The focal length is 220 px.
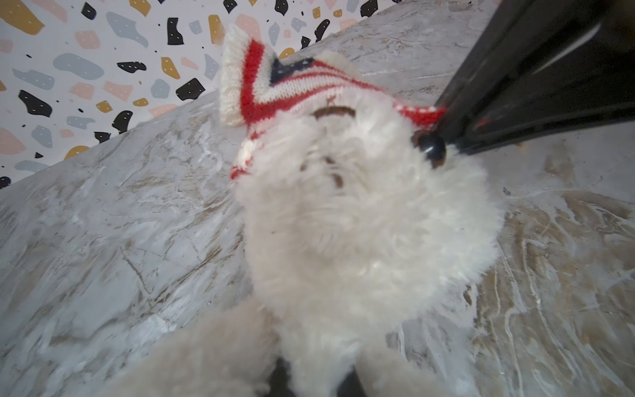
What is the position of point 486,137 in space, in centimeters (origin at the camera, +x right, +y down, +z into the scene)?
(6.4, -2.5, 8.3)

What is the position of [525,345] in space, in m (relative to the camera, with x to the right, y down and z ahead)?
(0.152, 0.090, 0.158)

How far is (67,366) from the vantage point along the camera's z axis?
0.680 feet

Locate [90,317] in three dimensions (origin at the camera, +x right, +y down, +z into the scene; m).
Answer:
(-0.231, 0.104, 0.231)

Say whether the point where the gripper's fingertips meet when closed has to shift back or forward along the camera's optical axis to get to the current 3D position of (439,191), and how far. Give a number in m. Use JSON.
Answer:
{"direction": "back", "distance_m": 0.019}

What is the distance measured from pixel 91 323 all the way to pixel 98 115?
1.340 ft

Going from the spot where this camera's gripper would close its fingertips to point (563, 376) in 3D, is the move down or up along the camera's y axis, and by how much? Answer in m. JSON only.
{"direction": "down", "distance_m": 0.051}

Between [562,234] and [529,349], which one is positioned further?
[562,234]

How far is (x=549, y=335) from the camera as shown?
159 mm

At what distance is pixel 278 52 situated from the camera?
54.1 centimetres

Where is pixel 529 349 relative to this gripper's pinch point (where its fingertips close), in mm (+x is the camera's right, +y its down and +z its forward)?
(154, 41, 62)

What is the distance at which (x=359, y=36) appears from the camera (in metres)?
0.500

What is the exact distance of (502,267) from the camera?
0.618 feet

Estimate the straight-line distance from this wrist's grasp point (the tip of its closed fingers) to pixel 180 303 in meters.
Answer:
0.187

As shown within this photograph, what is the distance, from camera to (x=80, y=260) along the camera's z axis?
0.910ft

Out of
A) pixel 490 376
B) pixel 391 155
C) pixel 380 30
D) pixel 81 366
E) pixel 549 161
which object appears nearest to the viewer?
pixel 391 155

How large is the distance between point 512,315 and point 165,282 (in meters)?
0.316

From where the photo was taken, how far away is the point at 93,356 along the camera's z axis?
0.208 metres

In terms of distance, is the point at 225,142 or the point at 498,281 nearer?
the point at 498,281

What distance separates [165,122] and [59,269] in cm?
28.1

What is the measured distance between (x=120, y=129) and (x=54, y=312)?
376 millimetres

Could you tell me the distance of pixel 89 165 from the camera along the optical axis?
15.69 inches

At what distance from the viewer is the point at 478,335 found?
0.544 feet

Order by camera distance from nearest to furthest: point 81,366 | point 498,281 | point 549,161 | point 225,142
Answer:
point 498,281, point 81,366, point 549,161, point 225,142

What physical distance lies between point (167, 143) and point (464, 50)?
1.785 feet

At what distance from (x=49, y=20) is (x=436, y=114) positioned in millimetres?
584
